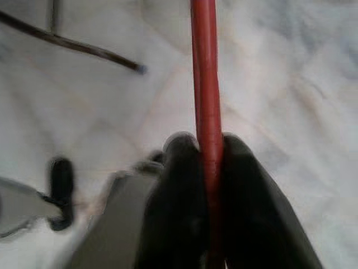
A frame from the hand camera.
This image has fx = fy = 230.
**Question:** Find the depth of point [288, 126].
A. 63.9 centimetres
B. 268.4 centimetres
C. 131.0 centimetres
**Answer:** A

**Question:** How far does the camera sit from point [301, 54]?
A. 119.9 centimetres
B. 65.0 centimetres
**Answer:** B

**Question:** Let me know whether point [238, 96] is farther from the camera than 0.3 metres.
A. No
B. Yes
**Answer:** B

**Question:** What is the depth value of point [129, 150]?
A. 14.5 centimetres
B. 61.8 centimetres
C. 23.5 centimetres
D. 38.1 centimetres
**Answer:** B

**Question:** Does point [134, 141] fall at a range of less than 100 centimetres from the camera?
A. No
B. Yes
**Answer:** B

